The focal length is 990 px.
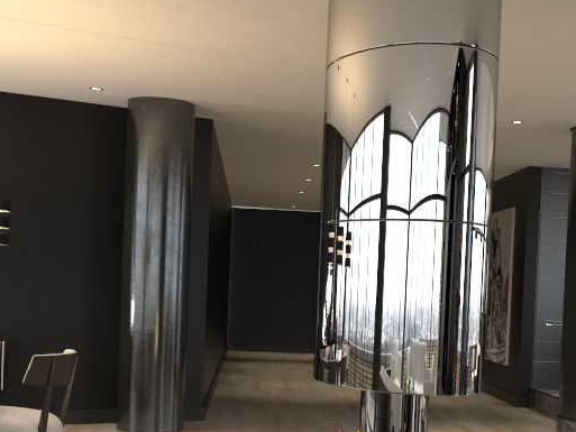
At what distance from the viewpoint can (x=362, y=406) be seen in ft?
12.1

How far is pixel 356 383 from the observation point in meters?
3.42

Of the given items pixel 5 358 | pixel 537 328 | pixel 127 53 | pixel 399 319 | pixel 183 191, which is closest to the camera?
pixel 399 319

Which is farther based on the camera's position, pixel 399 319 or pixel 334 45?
pixel 334 45

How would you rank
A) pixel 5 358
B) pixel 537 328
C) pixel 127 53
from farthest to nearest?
pixel 537 328
pixel 5 358
pixel 127 53

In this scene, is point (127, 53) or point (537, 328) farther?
point (537, 328)

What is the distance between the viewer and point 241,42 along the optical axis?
629cm

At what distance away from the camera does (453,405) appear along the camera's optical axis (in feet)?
35.6

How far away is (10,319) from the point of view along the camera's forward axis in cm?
836

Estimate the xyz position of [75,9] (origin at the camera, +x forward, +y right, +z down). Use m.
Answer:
(5.81, -1.17, -1.13)

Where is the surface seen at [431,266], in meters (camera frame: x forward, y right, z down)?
(3.31, 0.48, 0.17)

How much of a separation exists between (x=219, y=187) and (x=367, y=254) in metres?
8.17

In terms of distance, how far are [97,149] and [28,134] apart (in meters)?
0.57

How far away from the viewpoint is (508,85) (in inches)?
277

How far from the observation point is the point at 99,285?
8.68m

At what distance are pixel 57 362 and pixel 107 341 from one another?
9.63ft

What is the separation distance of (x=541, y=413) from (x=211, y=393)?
141 inches

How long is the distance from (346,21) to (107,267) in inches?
216

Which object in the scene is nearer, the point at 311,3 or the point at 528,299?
the point at 311,3

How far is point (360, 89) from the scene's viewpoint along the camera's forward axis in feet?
11.6

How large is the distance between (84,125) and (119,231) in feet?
3.07

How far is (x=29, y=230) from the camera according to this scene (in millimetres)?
8470

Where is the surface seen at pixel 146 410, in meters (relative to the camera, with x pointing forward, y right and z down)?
(8.10, -1.15, 1.59)
